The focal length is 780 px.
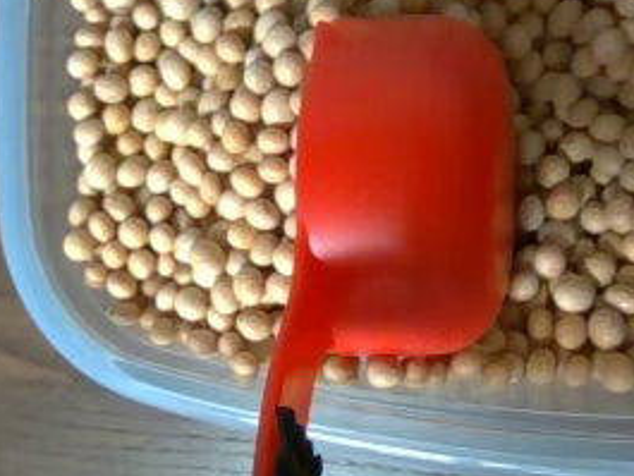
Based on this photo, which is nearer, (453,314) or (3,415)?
(453,314)

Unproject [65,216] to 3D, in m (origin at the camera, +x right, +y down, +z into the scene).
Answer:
(-0.054, -0.005, 0.163)

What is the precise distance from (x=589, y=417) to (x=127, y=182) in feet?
0.33

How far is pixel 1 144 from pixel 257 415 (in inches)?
3.01

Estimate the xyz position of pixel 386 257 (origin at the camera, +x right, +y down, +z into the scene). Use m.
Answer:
(0.011, 0.003, 0.131)

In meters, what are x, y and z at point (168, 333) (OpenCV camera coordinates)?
(-0.031, 0.020, 0.156)

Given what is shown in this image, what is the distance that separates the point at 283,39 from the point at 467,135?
0.149ft

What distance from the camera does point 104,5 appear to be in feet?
0.54

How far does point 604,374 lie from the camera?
143mm

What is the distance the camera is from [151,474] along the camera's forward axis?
9.31 inches

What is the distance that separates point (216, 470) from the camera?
23.0 centimetres

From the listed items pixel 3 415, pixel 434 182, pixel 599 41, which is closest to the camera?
pixel 434 182

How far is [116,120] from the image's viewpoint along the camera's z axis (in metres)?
0.16

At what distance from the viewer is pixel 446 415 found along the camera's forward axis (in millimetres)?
141

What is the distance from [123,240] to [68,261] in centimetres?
1.4

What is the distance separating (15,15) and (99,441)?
0.14m

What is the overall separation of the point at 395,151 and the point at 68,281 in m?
0.07

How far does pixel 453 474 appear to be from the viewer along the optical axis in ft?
0.69

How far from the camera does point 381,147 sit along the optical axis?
0.13 metres

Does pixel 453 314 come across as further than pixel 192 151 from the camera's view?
No

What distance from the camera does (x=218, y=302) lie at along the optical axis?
155 mm

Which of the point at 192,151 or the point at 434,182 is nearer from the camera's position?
the point at 434,182

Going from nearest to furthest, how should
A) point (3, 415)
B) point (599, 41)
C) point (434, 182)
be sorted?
point (434, 182) < point (599, 41) < point (3, 415)
